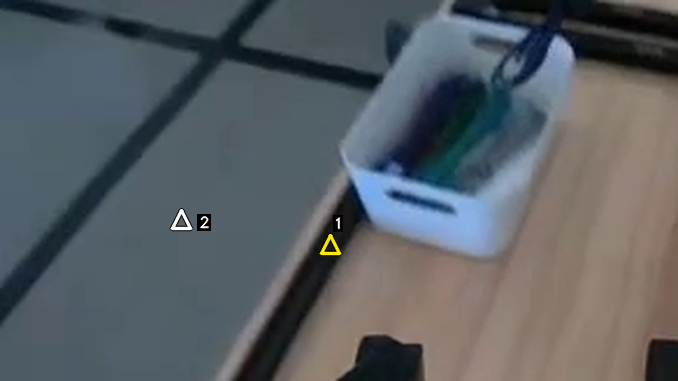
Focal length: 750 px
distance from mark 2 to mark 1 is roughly 128cm
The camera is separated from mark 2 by 186cm.
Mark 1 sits 62cm from the camera.
